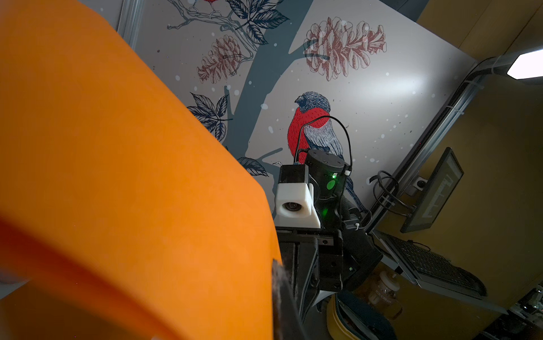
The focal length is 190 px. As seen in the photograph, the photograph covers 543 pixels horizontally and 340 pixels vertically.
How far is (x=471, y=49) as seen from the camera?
0.635 metres

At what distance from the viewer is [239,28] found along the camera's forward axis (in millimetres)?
605

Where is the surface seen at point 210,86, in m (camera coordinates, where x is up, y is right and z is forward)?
(0.258, -0.207, 0.663)

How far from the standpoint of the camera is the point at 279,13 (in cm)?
58.2

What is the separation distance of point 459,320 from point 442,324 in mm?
70

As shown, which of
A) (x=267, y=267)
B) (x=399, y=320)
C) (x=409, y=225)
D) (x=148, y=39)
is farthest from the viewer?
(x=399, y=320)

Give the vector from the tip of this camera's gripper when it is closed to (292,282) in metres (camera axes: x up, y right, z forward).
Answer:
(-0.061, 0.023, 0.101)

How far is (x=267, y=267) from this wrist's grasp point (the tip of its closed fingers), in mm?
11

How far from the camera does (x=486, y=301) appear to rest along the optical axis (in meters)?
0.590

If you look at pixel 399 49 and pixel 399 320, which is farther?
pixel 399 320

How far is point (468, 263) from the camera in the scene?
0.749m

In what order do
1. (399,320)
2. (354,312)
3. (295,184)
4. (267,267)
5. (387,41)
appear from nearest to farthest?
1. (267,267)
2. (295,184)
3. (387,41)
4. (354,312)
5. (399,320)

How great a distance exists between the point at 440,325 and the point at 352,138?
2.863 feet

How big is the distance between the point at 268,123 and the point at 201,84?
265mm

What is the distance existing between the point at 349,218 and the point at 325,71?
465mm

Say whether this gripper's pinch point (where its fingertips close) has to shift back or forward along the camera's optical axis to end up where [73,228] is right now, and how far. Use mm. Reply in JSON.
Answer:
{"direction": "back", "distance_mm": 56}

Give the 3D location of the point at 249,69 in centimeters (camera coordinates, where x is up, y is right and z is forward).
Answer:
(30.0, -7.1, 63.5)

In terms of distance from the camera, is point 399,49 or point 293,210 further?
point 399,49

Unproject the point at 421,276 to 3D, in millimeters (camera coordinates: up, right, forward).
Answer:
(-277, 406, 510)

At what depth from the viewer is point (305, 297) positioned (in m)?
0.192

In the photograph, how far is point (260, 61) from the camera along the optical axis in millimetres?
623

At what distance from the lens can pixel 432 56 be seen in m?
0.559

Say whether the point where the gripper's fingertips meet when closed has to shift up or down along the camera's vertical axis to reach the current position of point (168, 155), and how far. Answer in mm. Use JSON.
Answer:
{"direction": "up", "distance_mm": 53}

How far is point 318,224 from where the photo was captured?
0.770 ft

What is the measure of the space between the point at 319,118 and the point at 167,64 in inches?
21.79

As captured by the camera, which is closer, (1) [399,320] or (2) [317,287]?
(2) [317,287]

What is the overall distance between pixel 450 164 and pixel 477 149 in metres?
0.264
